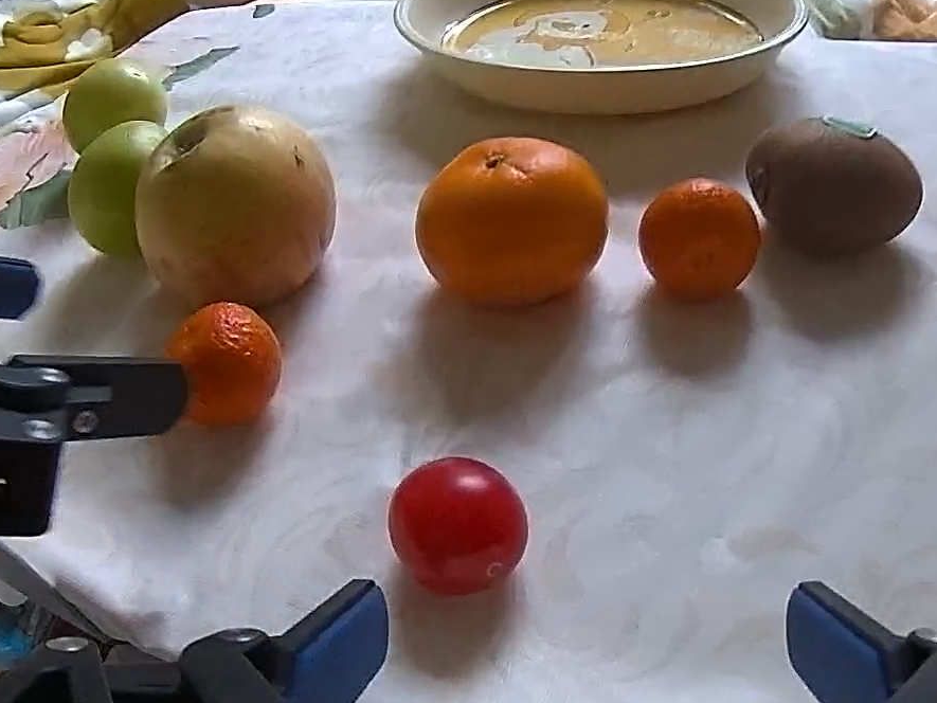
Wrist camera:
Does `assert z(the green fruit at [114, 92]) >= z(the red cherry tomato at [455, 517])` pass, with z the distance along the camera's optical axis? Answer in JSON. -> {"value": "yes"}
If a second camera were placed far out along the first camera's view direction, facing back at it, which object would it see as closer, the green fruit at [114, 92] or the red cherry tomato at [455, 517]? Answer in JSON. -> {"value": "the green fruit"}
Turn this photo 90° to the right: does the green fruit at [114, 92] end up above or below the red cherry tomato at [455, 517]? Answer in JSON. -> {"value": "above"}
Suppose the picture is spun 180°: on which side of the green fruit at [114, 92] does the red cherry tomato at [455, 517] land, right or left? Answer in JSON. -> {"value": "left"}
